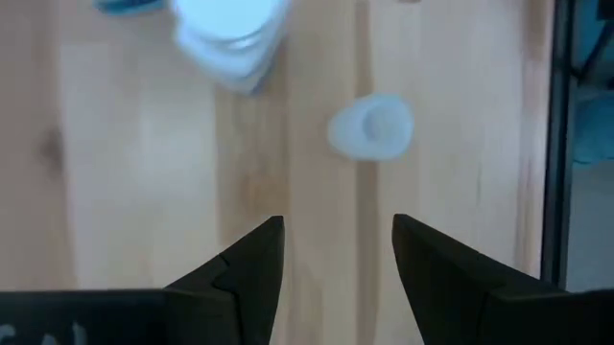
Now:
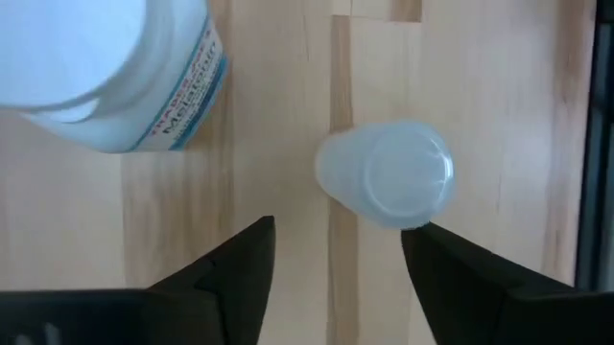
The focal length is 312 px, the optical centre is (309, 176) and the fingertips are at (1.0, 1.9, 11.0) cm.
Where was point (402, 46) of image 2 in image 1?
[406, 23]
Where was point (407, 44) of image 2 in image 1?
[409, 24]
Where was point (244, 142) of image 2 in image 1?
[296, 95]
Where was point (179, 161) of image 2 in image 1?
[253, 106]
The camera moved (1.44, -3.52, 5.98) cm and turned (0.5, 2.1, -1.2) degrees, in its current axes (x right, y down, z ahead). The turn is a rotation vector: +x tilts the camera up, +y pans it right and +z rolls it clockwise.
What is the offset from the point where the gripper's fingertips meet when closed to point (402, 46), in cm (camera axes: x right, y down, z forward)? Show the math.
Same point in image 1: (406, 23)
Lens distortion: small
Without the rotation = (406, 23) rotated by (-0.5, -2.1, 1.2) degrees = (396, 30)
Disparity in y = 30 - 46 = -16 px
Pixels from centre = 30 - 176 = -146 px
Depth = (focal length · move down - pixels from centre · move ahead) / disparity = (312 · (-3.52) - (-146) · 5.98) / (-16) = (-1098.24 - (-873.08)) / (-16) = -225.16 / (-16) = 14.1 cm
Right of the camera = (x - centre x) · depth / focal length = (402 - 309) · 14.1 / 312 = 4.2 cm
Down from the camera = (y - centre y) · depth / focal length = (46 - 176) · 14.1 / 312 = -5.9 cm
From the fingertips = (right, down, depth) - fingertips = (4.2, -5.9, 14.1) - (1.0, 1.9, 11.0) = (3.2, -7.8, 3.1) cm
Between the fingers? no
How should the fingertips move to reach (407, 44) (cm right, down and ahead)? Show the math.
Same point in image 1: (409, 24)
Lens distortion: small, but the shift is too small to rely on once the turn is undone
Depth ≈ 14.7 cm
Right of the camera = (x - centre x) · depth / focal length = (407 - 309) · 14.7 / 312 = 4.6 cm
Down from the camera = (y - centre y) · depth / focal length = (44 - 176) · 14.7 / 312 = -6.2 cm
From the fingertips = (right, down, depth) - fingertips = (4.6, -6.2, 14.7) - (1.0, 1.9, 11.0) = (3.6, -8.1, 3.7) cm
Between the fingers? no
